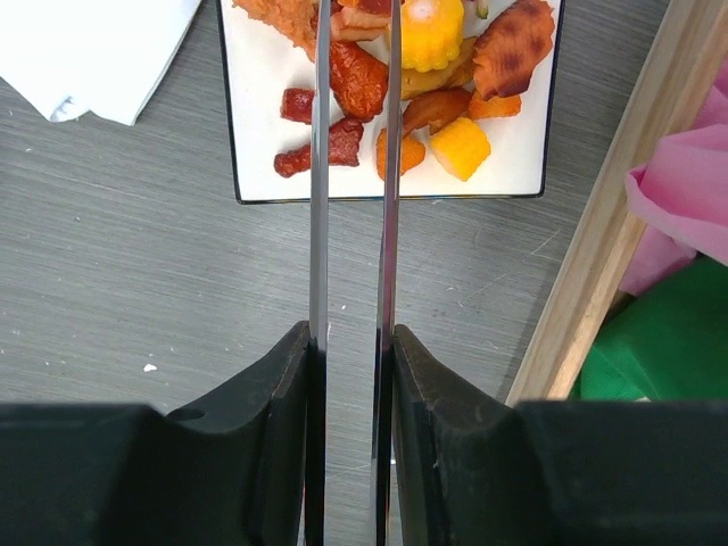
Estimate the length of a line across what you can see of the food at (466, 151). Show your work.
Real size ≈ 3.3 cm
Opposite edges: (443, 129), (480, 165)
Apparent size = sqrt((480 - 443)^2 + (165 - 129)^2) = 52 px
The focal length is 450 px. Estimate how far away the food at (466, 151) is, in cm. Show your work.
Depth = focal length * real size / apparent size = 450 * 3.3 / 52 = 28.6 cm
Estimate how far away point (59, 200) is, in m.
0.32
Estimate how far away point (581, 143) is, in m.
0.33
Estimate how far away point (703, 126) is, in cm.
27.9
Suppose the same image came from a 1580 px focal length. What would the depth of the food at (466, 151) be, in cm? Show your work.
Depth = focal length * real size / apparent size = 1580 * 3.3 / 52 = 100.3 cm
